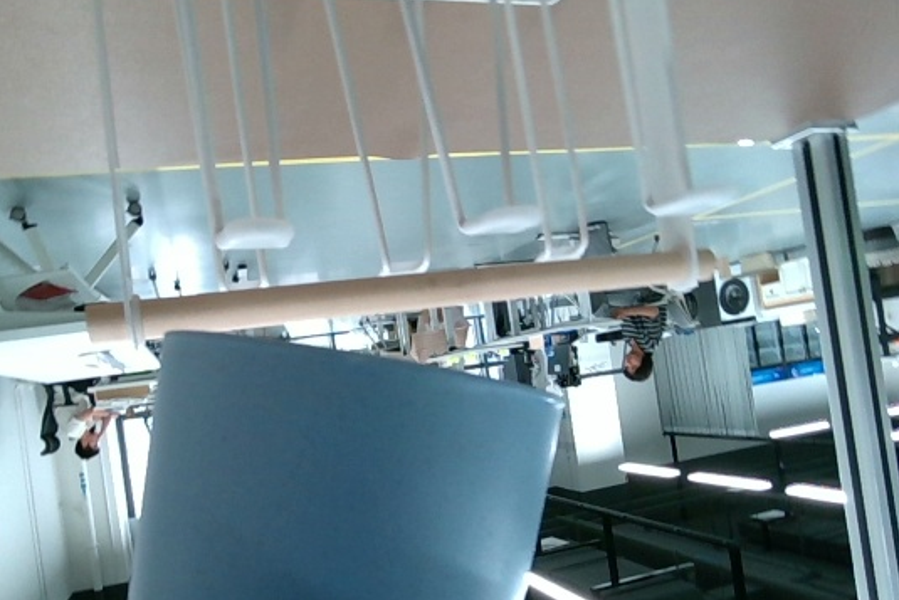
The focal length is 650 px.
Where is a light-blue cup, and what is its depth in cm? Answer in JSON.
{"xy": [341, 508], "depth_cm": 10.4}
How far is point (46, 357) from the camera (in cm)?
192.4
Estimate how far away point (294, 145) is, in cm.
52.2
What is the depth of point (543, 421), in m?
0.12
